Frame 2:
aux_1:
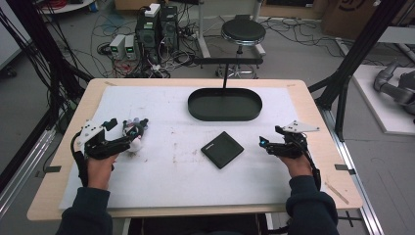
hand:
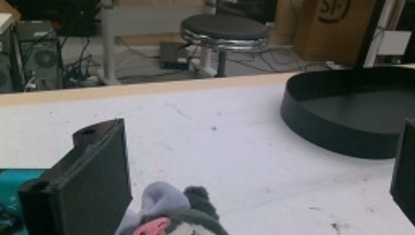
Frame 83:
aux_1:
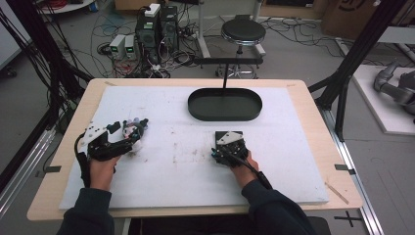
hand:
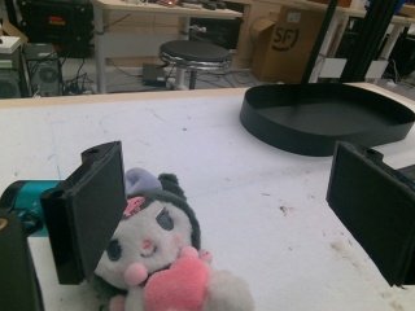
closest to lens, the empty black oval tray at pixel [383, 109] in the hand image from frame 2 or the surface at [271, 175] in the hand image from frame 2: The surface at [271, 175] in the hand image from frame 2.
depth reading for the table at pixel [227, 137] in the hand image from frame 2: 34.4 cm.
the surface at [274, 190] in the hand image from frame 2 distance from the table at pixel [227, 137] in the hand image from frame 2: 8.6 cm.
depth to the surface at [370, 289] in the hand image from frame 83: 19.2 cm.
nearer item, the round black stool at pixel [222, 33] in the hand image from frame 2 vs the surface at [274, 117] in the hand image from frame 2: The surface at [274, 117] in the hand image from frame 2.
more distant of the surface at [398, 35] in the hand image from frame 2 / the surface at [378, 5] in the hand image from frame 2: The surface at [398, 35] in the hand image from frame 2.
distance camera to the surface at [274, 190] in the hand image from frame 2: 27.5 cm.
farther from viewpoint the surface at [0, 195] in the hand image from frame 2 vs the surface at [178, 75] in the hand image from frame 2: The surface at [178, 75] in the hand image from frame 2.
